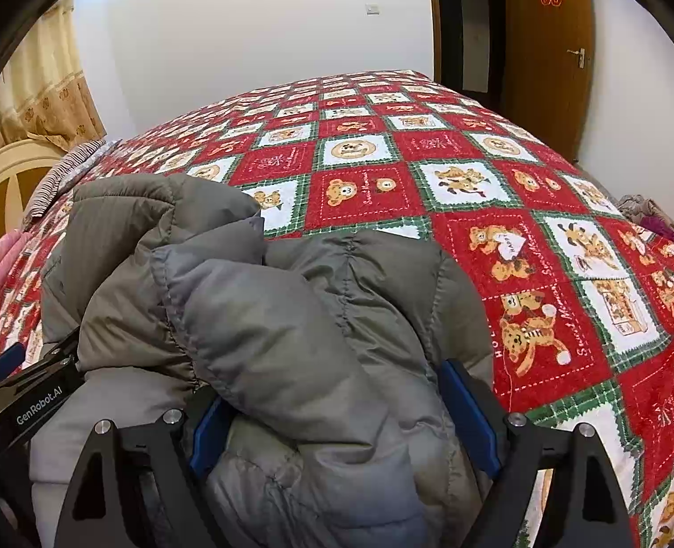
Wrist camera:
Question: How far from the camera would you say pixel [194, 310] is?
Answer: 7.4 centimetres.

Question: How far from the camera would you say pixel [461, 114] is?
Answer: 38.2 centimetres.

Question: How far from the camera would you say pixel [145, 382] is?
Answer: 8.7 centimetres.

